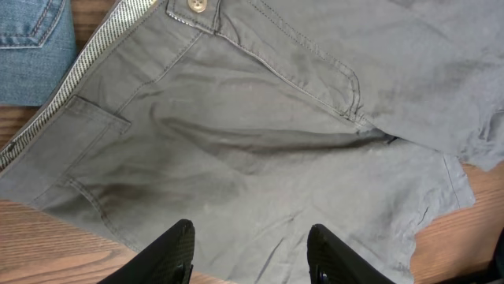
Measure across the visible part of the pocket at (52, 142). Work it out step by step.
Physical span ≈ 3.7 cm
Edges: (42, 129), (69, 166)
Span in the image = √((69 - 42)² + (166 - 129)²) = 46 px
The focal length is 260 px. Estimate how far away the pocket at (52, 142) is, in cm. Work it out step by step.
Depth = focal length · physical span / span in the image = 260 · 3.7 / 46 = 20.9 cm
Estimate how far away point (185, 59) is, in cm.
21.9
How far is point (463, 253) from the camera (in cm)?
49.2
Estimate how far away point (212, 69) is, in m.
0.229
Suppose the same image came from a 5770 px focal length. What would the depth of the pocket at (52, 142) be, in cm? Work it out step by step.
Depth = focal length · physical span / span in the image = 5770 · 3.7 / 46 = 464.1 cm
